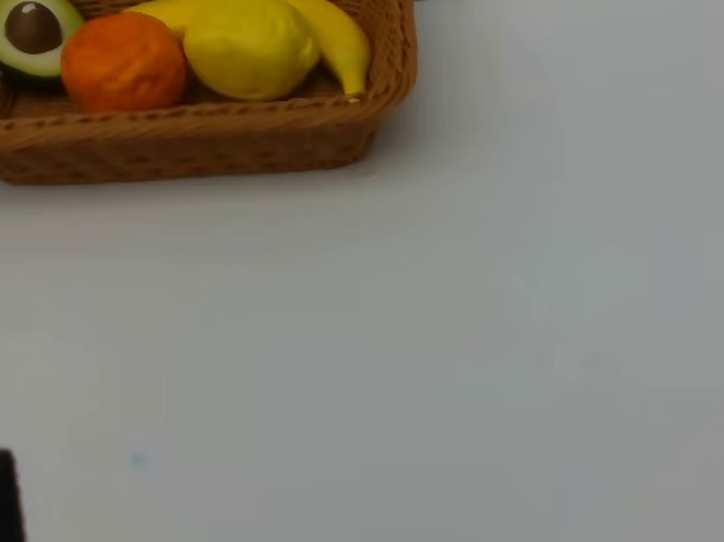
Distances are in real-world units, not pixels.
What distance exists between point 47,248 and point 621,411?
0.330m

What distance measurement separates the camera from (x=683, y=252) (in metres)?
0.488

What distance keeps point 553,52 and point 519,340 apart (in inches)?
9.73

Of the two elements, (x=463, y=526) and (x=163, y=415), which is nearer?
(x=463, y=526)

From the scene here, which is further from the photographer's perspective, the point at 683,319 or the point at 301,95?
the point at 301,95

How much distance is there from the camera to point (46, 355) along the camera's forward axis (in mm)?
478

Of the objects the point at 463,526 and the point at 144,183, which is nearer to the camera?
the point at 463,526

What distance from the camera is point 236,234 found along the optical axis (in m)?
0.525

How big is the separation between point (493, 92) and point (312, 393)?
0.254 m

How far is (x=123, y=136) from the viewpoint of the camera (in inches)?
19.46

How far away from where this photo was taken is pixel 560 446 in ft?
1.366

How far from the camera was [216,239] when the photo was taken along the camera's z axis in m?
0.525

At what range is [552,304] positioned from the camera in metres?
0.472

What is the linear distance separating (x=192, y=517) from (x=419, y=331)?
0.144 meters

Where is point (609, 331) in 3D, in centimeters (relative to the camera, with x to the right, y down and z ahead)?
(12.4, 3.0, 45.7)

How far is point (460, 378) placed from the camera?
446 mm

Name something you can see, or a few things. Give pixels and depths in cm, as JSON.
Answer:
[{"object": "fruit basket", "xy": [165, 141], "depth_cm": 50.5}]

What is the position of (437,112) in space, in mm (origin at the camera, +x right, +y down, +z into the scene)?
(49, -102, 584)
